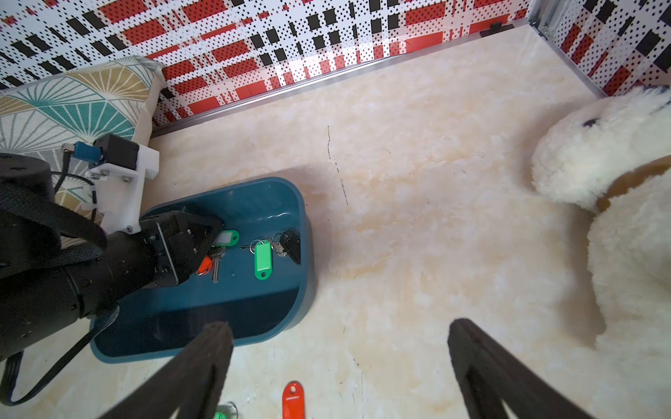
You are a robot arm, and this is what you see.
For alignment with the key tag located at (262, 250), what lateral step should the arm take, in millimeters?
102 millimeters left
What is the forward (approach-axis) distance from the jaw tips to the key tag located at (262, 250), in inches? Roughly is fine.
7 inches
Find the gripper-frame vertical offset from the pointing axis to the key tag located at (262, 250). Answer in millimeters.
100 millimeters down
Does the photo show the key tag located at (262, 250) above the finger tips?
yes
